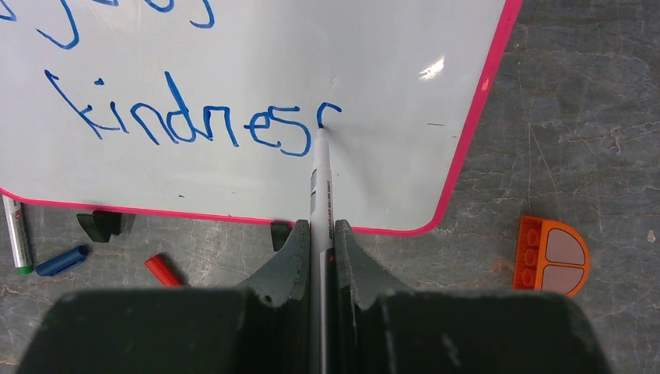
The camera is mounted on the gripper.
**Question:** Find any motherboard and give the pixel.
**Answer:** I'd need a view that shows the motherboard, and this one doesn't.

